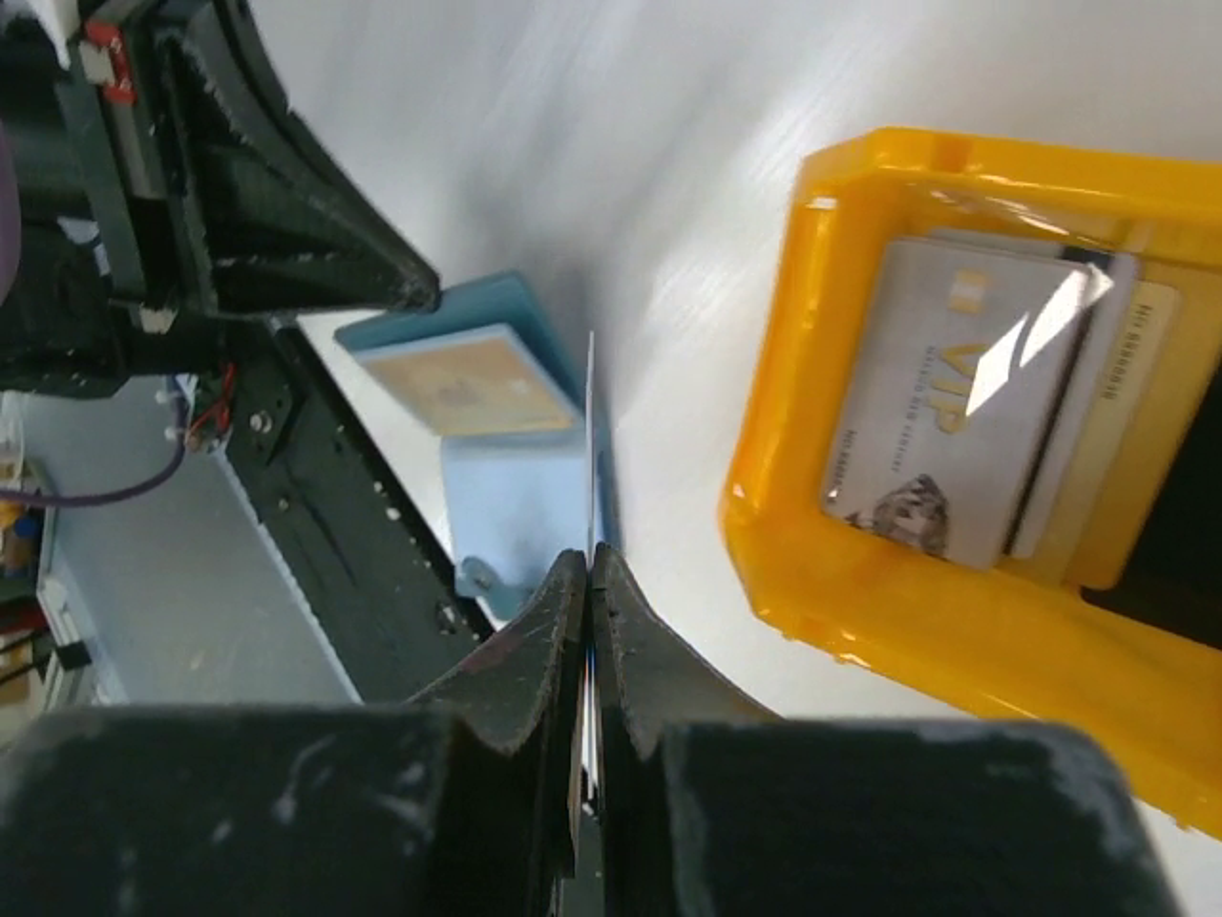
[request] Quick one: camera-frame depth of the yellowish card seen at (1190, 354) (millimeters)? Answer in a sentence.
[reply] From the lens, the yellowish card seen at (1190, 354) is about 185 millimeters away.
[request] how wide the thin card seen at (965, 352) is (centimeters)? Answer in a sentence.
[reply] Edge to edge, the thin card seen at (965, 352) spans 5.3 centimeters.
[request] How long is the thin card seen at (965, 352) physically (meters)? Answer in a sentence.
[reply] The actual length of the thin card seen at (965, 352) is close to 0.086 meters.
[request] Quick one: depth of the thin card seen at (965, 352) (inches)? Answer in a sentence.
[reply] In camera coordinates, the thin card seen at (965, 352) has a depth of 8.2 inches.
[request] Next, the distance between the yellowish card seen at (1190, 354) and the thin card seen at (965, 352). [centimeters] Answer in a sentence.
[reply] The Euclidean distance from the yellowish card seen at (1190, 354) to the thin card seen at (965, 352) measures 5.2 centimeters.
